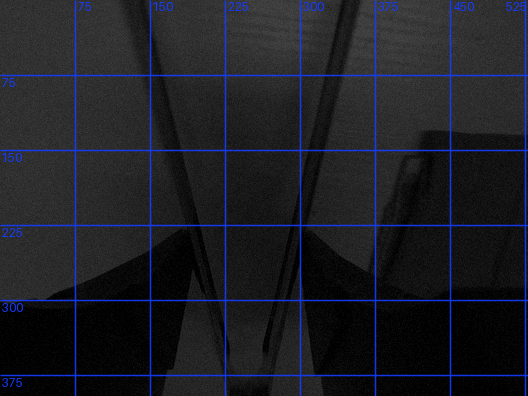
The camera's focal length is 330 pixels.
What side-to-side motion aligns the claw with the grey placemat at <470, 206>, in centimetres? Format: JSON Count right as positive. {"right_cm": 10.1}
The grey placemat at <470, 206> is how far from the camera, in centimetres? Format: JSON {"answer_cm": 14.4}
